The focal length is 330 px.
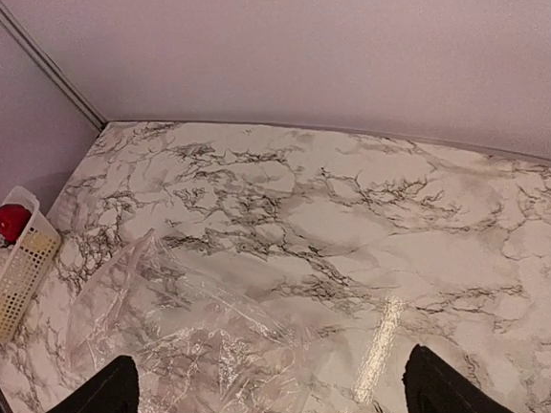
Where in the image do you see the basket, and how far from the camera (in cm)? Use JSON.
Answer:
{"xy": [11, 271], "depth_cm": 47.9}

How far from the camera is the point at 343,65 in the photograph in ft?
1.310

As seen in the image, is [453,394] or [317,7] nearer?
[453,394]

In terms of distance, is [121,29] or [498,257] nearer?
[498,257]

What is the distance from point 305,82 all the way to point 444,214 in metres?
0.262

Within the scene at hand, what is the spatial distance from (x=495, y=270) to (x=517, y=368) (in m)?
0.111

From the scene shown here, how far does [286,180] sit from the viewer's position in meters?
0.473

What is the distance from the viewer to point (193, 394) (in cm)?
34.7

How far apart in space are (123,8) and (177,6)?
0.119m

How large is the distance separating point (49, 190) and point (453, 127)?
3.096ft

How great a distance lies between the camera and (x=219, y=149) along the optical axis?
1.841ft

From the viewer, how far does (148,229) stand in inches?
20.39

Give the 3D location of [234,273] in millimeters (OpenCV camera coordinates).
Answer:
(-52, 87, 419)

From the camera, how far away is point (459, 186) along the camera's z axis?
1.217 feet

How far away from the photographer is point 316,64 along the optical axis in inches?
16.40

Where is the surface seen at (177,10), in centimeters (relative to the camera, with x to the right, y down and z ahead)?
(-14.3, -29.0, 41.5)

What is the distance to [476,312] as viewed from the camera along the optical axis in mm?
290

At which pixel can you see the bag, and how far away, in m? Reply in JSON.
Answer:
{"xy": [188, 346], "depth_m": 0.384}

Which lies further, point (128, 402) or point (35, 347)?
point (35, 347)
